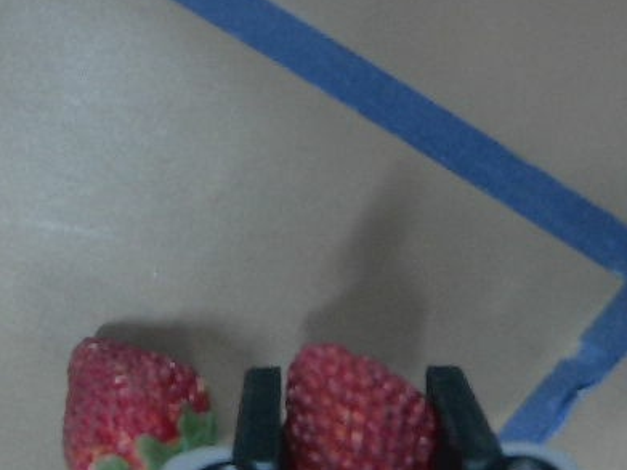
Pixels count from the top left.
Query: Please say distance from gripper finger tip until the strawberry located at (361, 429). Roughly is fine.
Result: 4 cm from the fingertips.
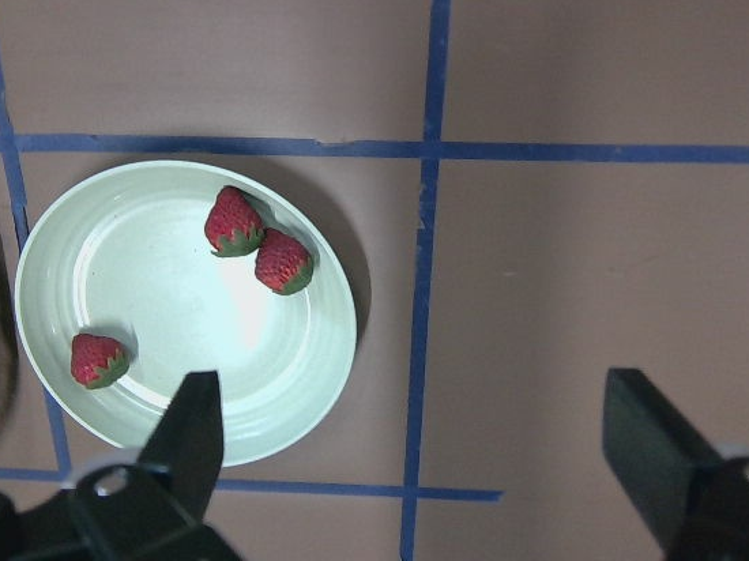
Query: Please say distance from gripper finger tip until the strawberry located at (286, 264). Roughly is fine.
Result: 19 cm from the fingertips.
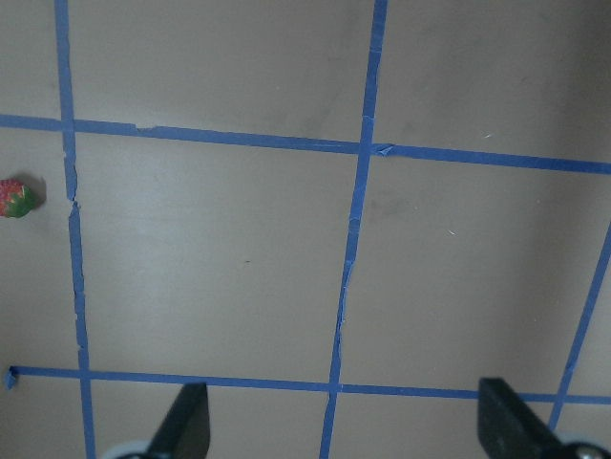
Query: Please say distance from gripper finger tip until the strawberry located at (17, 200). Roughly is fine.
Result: 32 cm from the fingertips.
